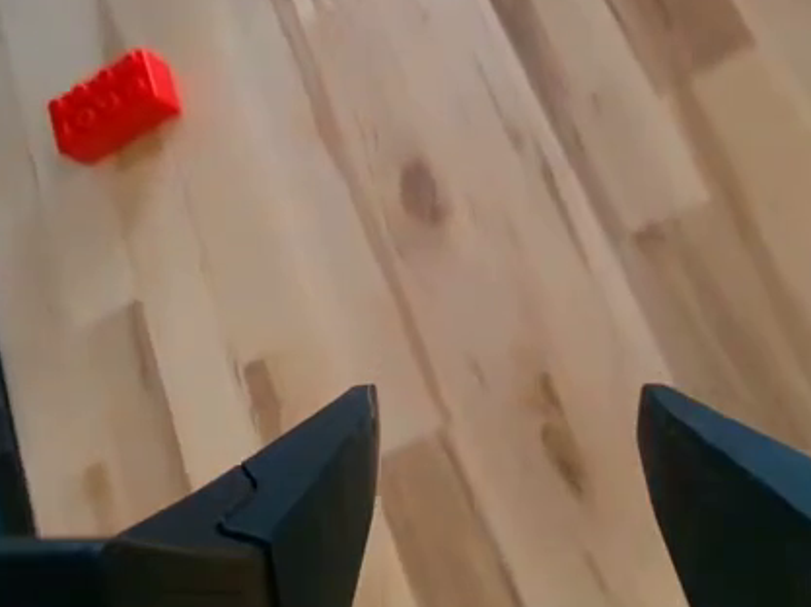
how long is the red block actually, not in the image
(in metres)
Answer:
0.068 m
